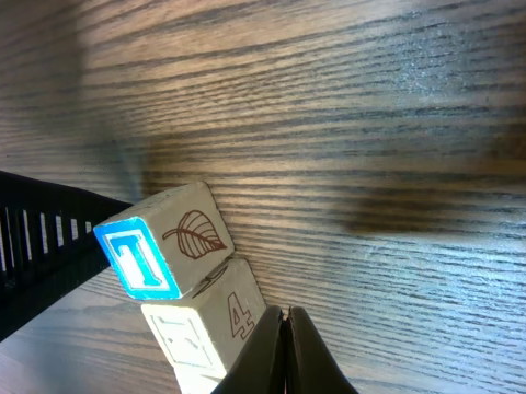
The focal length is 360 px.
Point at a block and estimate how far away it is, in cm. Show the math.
Location: (167, 242)
Endpoints: (116, 273), (221, 217)
Apparent size = sqrt((221 - 116)**2 + (273 - 217)**2) = 119 px
Real size ~ 4.0 cm
Distance = focal length * real size / apparent size = 360 * 4.0 / 119 = 12.1 cm
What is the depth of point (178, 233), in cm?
11.6
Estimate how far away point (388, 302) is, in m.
0.115
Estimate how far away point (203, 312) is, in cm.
11.6
